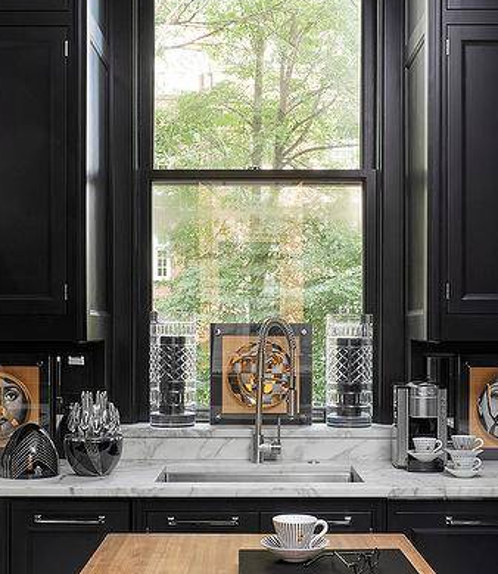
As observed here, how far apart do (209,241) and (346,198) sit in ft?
2.04

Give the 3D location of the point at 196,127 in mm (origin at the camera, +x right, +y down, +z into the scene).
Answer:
(-227, -688, 4092)

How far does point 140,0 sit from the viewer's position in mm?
4123

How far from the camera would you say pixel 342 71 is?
13.4 ft

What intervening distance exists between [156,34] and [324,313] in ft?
4.64

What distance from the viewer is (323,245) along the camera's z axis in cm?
404

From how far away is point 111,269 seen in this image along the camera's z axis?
396 centimetres

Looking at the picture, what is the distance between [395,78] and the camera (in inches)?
158

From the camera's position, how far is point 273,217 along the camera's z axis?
13.3 feet

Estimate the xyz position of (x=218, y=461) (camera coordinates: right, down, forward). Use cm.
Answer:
(-13, 72, 380)

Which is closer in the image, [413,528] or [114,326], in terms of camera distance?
[413,528]

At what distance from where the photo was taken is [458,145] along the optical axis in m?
3.50

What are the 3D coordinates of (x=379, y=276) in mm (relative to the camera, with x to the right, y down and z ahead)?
(559, -42, 3979)

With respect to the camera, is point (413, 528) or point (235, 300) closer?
point (413, 528)

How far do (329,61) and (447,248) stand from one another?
1122mm

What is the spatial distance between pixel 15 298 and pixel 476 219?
1.74 meters

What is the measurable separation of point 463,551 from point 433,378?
3.01 ft

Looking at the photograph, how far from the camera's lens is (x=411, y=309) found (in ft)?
12.6

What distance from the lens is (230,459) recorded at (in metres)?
3.81

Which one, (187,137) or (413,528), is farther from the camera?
(187,137)

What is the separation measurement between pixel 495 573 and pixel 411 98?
193cm
